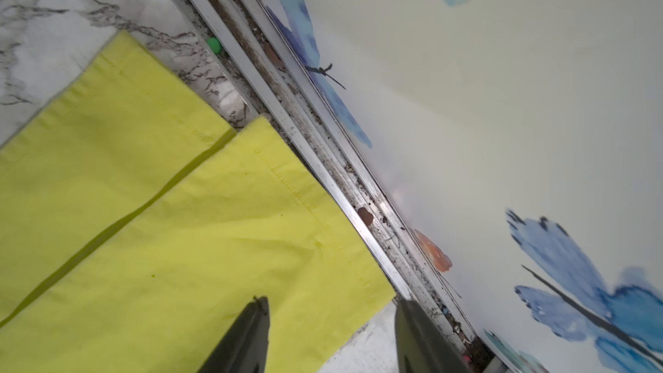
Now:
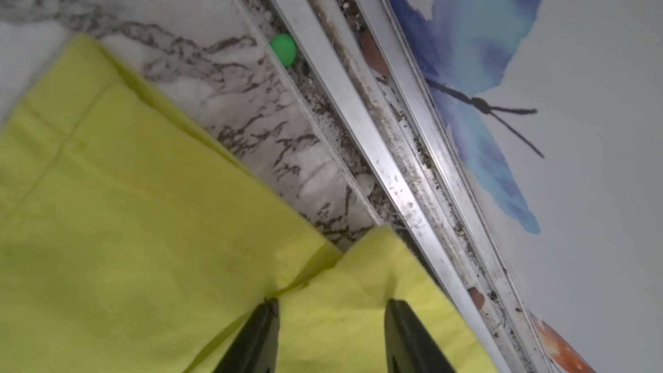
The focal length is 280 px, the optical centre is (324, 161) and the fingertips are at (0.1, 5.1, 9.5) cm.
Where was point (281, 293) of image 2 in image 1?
[210, 153]
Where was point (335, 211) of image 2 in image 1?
[239, 116]
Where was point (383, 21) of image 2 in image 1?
[276, 36]
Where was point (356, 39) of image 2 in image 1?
[261, 46]
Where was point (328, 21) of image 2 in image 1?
[243, 36]
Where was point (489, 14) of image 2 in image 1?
[302, 22]
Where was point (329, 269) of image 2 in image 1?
[232, 139]
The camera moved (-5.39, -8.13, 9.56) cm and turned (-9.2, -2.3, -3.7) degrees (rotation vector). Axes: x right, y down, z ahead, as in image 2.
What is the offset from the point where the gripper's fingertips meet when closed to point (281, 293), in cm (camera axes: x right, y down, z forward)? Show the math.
Same point in image 1: (210, 153)
Lens distortion: small
With the camera's turn undone = (210, 153) rotated by (9.2, 2.3, 3.7) degrees = (223, 101)
Disparity in y = 101 - 293 = -192 px
Pixels from centre = 101 - 161 = -60 px
Depth = (focal length * move down - pixels from centre * move ahead) / disparity = (280 * (-8.13) - (-60) * 9.56) / (-192) = (-2276.4 - (-573.6)) / (-192) = -1702.8 / (-192) = 8.9 cm
Right of the camera ~ -1.4 cm
Down from the camera ~ 3.9 cm
From the fingertips = (right, down, depth) - fingertips = (-1.4, 3.9, 8.9) - (0.1, 5.1, 9.5) = (-1.5, -1.2, -0.6) cm
Would closing now pinch that exact spot? maybe
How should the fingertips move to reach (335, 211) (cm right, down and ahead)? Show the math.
Same point in image 1: (239, 116)
Lens distortion: small
With the camera's turn undone = (239, 116) rotated by (9.2, 2.3, 3.7) degrees = (253, 64)
Disparity in y = 64 - 211 = -147 px
Pixels from centre = 64 - 161 = -97 px
Depth = (focal length * move down - pixels from centre * move ahead) / disparity = (280 * (-8.13) - (-97) * 9.56) / (-147) = (-2276.4 - (-927.32)) / (-147) = -1349.08 / (-147) = 9.2 cm
Right of the camera = (x - centre x) * depth / focal length = (335 - 324) * 9.2 / 280 = 0.4 cm
Down from the camera = (y - centre y) * depth / focal length = (211 - 161) * 9.2 / 280 = 1.6 cm
From the fingertips = (right, down, depth) - fingertips = (0.4, 1.6, 9.2) - (0.1, 5.1, 9.5) = (0.3, -3.5, -0.3) cm
Would closing now pinch that exact spot? no
